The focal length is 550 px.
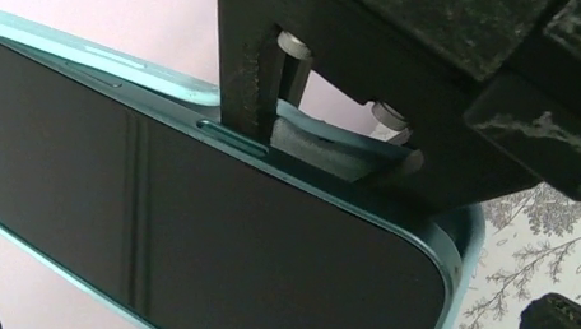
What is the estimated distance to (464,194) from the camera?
0.317 feet

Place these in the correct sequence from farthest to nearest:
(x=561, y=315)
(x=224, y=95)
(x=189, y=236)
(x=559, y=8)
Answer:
(x=189, y=236) → (x=224, y=95) → (x=561, y=315) → (x=559, y=8)

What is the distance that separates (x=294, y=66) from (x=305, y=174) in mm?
27

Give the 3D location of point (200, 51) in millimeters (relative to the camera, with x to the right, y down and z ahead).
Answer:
(-80, -99, 476)

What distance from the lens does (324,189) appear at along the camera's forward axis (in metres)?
0.11

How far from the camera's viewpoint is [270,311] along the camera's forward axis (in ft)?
0.43

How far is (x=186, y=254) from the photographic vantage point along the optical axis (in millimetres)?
136

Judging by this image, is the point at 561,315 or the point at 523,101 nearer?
the point at 523,101

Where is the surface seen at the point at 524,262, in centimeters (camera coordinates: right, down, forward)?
(17.1, 7.1, 42.5)

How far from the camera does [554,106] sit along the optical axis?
0.07 meters

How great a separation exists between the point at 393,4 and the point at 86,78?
8.9 cm

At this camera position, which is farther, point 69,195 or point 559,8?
point 69,195

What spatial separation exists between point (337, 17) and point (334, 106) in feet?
1.62

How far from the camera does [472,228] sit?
10.9 centimetres

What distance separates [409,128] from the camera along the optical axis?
0.308ft

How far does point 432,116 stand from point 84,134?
8.8 centimetres

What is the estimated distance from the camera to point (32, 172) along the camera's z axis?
0.505ft

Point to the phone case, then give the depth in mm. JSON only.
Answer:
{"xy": [87, 55], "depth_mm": 132}
